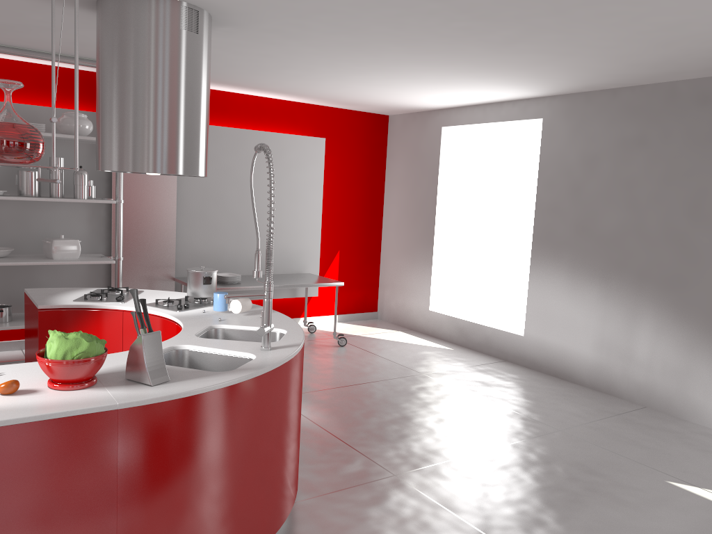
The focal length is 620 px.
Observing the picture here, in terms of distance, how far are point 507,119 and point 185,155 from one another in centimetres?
372

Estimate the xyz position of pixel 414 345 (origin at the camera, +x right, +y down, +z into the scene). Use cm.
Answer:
(64, 85, 671)

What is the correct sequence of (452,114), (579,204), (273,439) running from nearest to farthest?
(273,439)
(579,204)
(452,114)

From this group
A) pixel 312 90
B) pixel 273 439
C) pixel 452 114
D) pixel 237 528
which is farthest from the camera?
pixel 452 114

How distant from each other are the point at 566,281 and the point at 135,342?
4.38 m

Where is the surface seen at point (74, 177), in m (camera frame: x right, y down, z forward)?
(-2.31, -0.74, 5.07)

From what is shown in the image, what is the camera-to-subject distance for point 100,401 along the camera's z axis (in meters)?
2.01

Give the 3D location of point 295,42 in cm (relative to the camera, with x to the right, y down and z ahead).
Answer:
(-41, -153, 422)

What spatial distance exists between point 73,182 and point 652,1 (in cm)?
436

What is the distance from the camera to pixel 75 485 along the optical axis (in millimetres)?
1959

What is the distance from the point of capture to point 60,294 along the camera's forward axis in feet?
12.5

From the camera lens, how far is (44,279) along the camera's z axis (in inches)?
216

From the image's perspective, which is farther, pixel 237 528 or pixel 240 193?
pixel 240 193

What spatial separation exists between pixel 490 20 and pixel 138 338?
2.57 m

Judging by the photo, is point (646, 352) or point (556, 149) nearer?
point (646, 352)

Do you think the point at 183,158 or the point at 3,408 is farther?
the point at 183,158

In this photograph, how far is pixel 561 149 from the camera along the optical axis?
18.5 feet

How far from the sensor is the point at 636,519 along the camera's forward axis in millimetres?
3204

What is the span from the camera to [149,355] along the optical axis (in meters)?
2.21

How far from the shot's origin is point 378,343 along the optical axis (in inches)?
263

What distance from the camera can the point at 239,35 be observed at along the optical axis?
4091 millimetres

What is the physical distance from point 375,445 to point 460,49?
2.68 meters

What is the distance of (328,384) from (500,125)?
3330 millimetres
